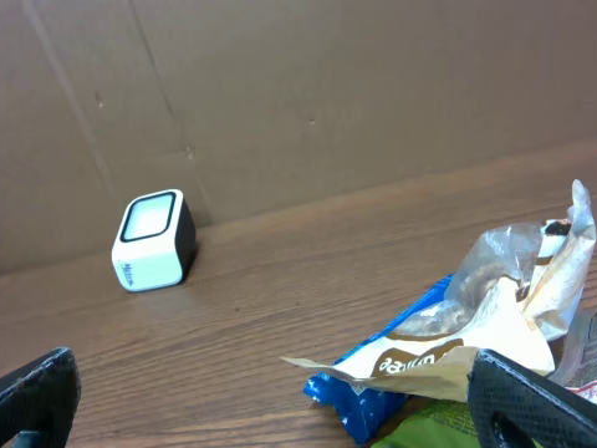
What's the camera depth reading for the scanner at pixel (153, 239)?
I'd say 50.1 centimetres.
Determine the distance from the tan packet at pixel (474, 326) to the spot at (167, 171).
Looks like 52.5 centimetres.
Find the distance between the spot at (167, 171) and the camera.
Somewhere near 62.1 centimetres.
Calculate the distance from the blue packet at pixel (358, 407) to the scanner at pixel (153, 239).
Just about 34.6 centimetres.
How far from the camera would you say the spot at (358, 28) is?
It's 53.6 centimetres away.
Which has the larger depth value, the blue packet at pixel (358, 407) or the tan packet at pixel (474, 326)?
Probably the blue packet.
I'm checking: the spot at (457, 87) further than 40 centimetres from the camera?
yes
